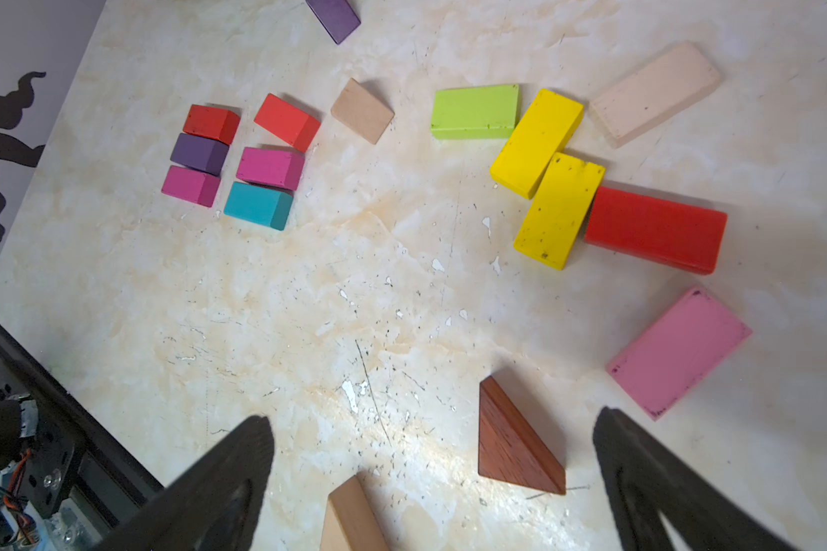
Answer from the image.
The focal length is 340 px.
How far is the fingertip position from the red block at pixel x=669, y=233? No need to be exact.
Answer: 158 millimetres
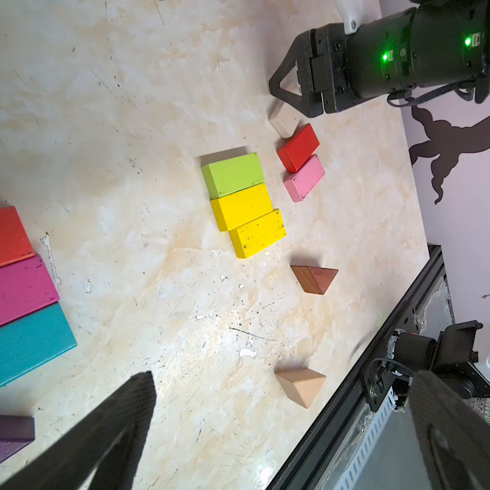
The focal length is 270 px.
How far is the fingertip position from the red block at pixel x=299, y=148? No need to be exact.
Answer: 274 millimetres
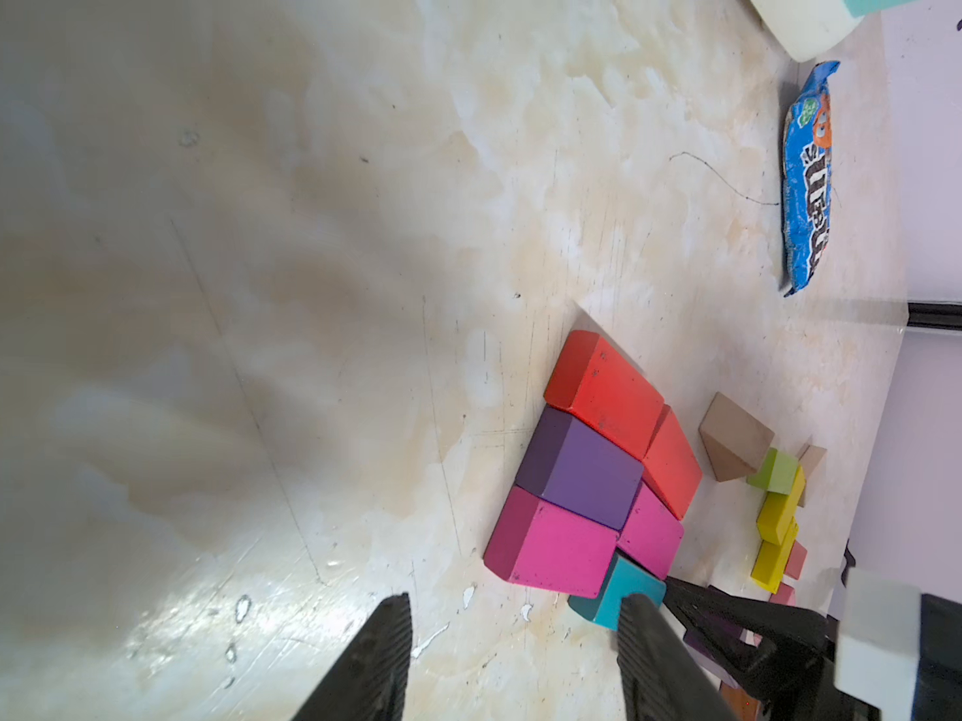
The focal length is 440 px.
How far is the fingertip position from the small teal block at pixel x=629, y=580? No need to be exact.
Answer: 127 millimetres
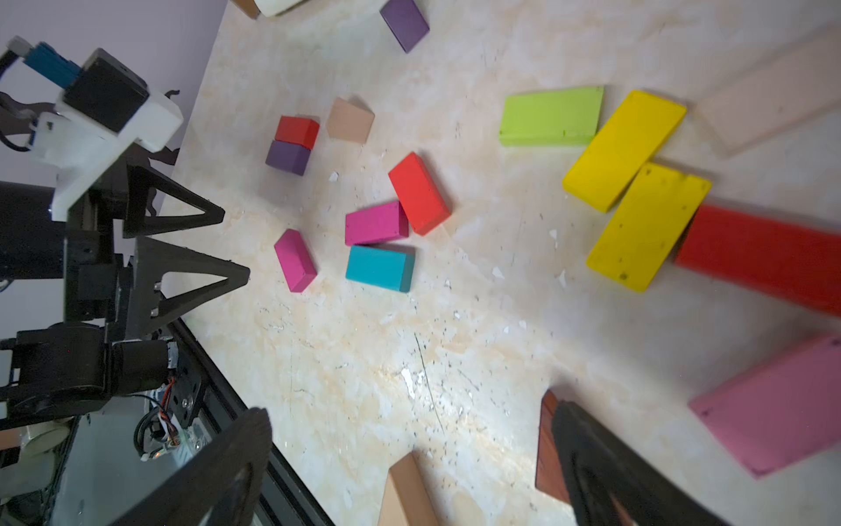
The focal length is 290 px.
How far is the fingertip position from the long red block at pixel x=746, y=249? No need to be exact.
Answer: 171 millimetres
